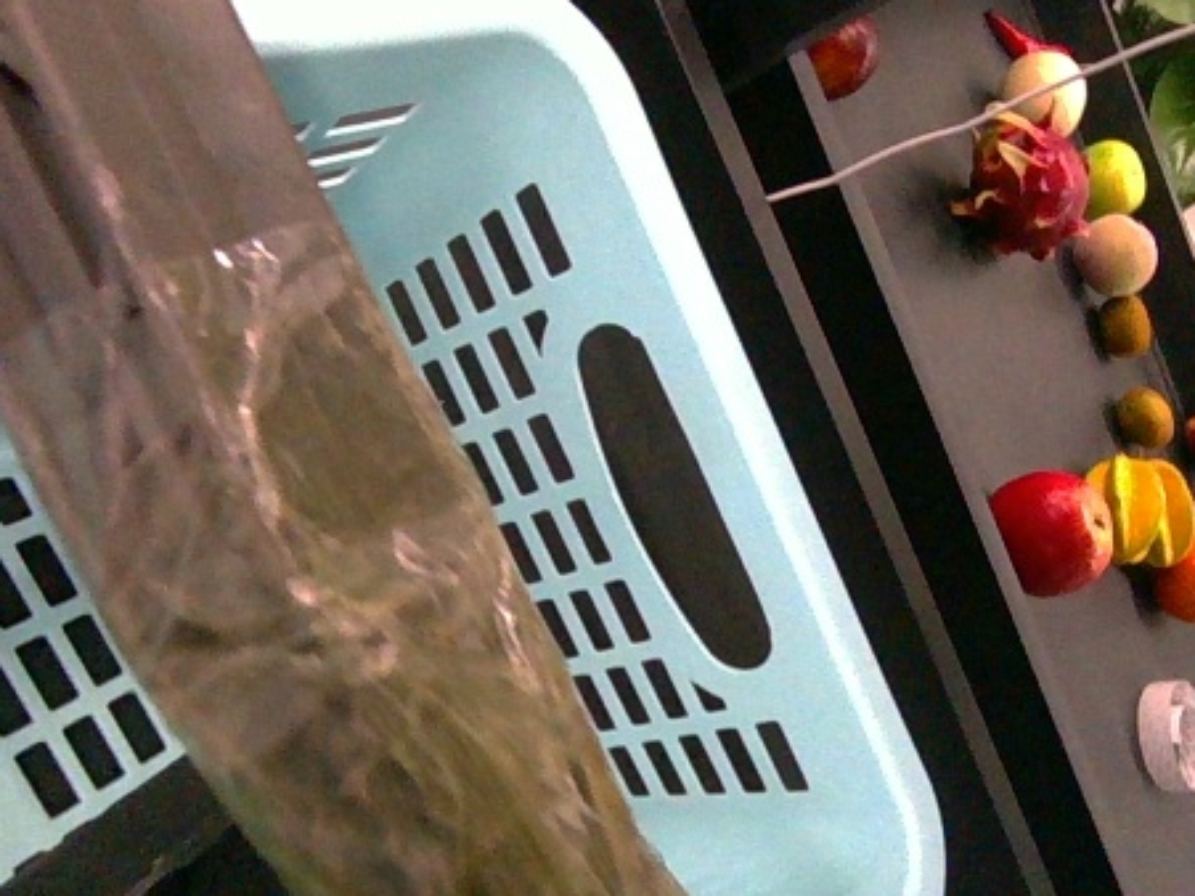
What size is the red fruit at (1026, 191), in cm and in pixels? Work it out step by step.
Real size ≈ 10.6 cm
Endpoints: (1005, 252), (1049, 130)
Size in pixels = √((1049 − 1005)² + (252 − 130)²) = 130 px
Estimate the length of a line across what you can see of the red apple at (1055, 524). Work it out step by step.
Real size ≈ 9.2 cm
Endpoints: (1035, 473), (1080, 586)
Size in pixels = √((1080 − 1035)² + (586 − 473)²) = 122 px
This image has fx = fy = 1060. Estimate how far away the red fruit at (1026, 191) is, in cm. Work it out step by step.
Distance = focal length × real size / size in pixels = 1060 × 10.6 / 130 = 86.4 cm
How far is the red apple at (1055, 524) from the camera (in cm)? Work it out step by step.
Distance = focal length × real size / size in pixels = 1060 × 9.2 / 122 = 79.9 cm
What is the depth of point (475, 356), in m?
0.32
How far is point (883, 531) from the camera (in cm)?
56.9
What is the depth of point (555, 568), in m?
0.34
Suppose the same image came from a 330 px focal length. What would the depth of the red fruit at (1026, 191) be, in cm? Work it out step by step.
Distance = focal length × real size / size in pixels = 330 × 10.6 / 130 = 26.9 cm
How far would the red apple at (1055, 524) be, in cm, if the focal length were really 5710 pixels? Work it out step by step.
Distance = focal length × real size / size in pixels = 5710 × 9.2 / 122 = 430.6 cm
